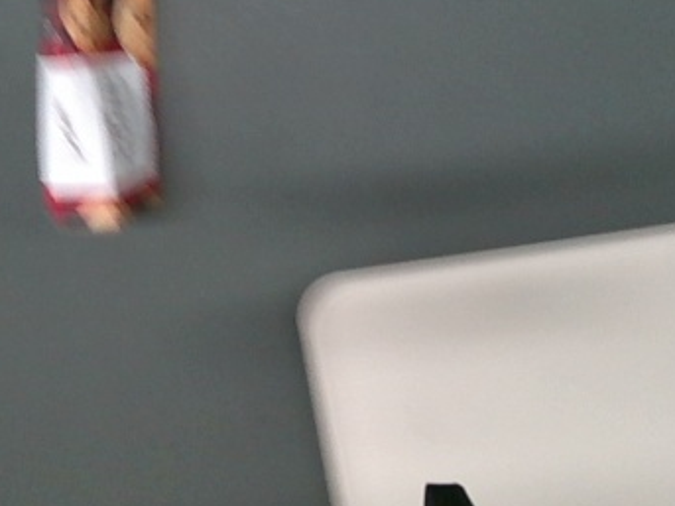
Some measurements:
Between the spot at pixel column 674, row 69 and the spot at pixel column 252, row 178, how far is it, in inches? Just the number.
9.9
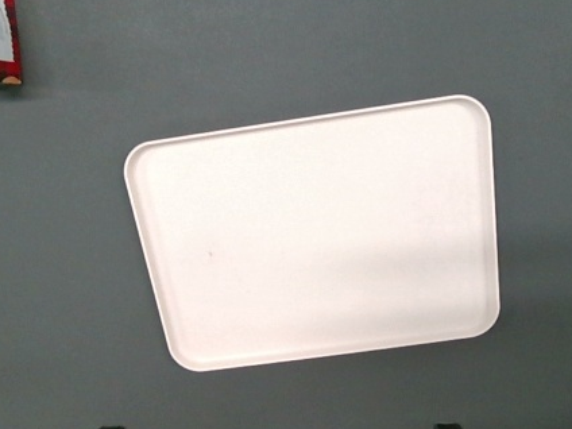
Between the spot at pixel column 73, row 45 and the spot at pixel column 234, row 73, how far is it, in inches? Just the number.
5.9
